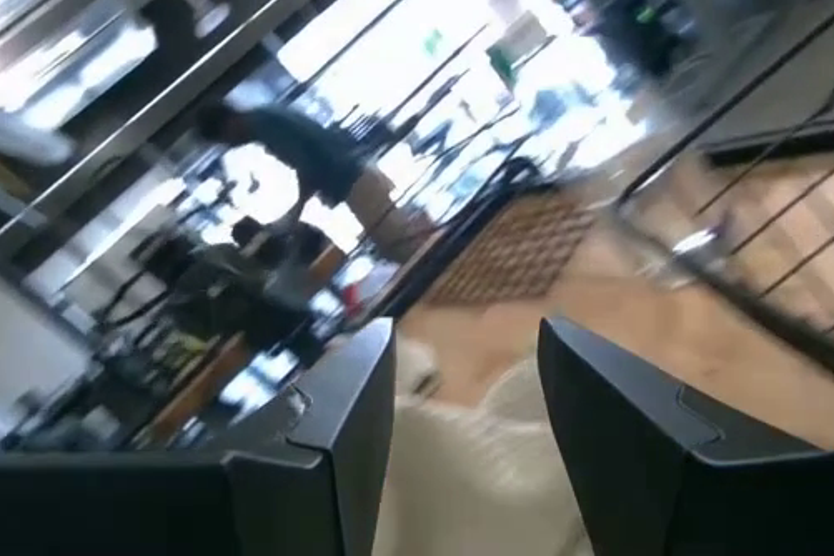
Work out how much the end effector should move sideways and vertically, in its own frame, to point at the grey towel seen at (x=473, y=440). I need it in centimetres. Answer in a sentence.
In gripper coordinates, pointing the fingers straight at the grey towel seen at (x=473, y=440) calls for a shift of 1.1 cm to the right and 14.5 cm down.
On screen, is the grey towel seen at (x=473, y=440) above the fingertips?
No.
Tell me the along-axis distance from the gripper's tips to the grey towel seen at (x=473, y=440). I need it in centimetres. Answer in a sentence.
Moving straight along its axis, the tool tip reaches the level of the grey towel seen at (x=473, y=440) after 14.8 cm.
